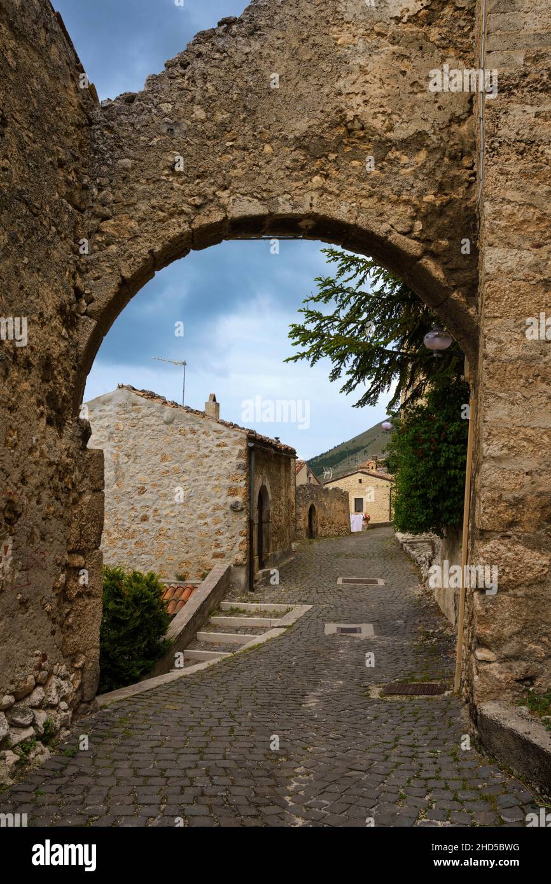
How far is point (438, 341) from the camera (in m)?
5.54
